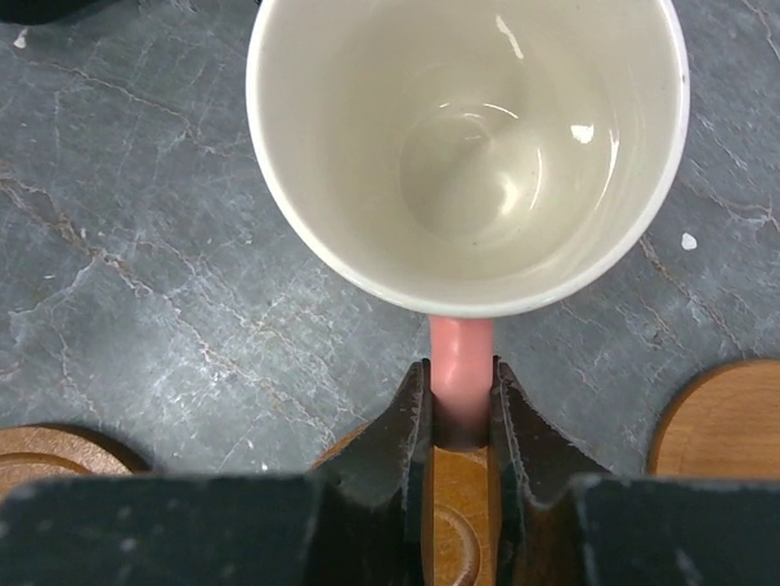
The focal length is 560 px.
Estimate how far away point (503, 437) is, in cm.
9.4
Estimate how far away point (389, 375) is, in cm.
22.2
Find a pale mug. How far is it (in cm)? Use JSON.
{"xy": [467, 122], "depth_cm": 15.0}
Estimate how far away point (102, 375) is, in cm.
22.0
